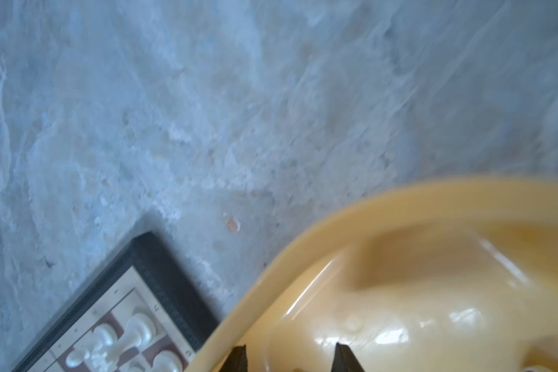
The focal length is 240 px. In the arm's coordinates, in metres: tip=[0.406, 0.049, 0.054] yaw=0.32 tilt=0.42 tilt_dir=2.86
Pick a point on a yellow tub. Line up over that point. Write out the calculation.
Yellow tub: pixel (468, 279)
Going straight down, the gripper lands at: (308, 314)
Gap right in the picture ~ 0.064 m
Gap up in the picture ~ 0.026 m
Picture right, in the arm's axes = (cos(yaw), sin(yaw)) = (cos(0.32), sin(0.32)) = (0.949, 0.315)
Picture up, in the arm's axes = (-sin(yaw), cos(yaw)) = (-0.315, 0.949)
Move = gap right * picture right + gap up * picture up = 0.064 * (0.949, 0.315) + 0.026 * (-0.315, 0.949) = (0.053, 0.045) m
Target = tip + move = (0.406, 0.049) + (0.053, 0.045) = (0.459, 0.094) m
Length of the move = sqrt(0.053**2 + 0.045**2) = 0.070 m
Lined up already (within 0.02 m)? 0.070 >= 0.02, so no
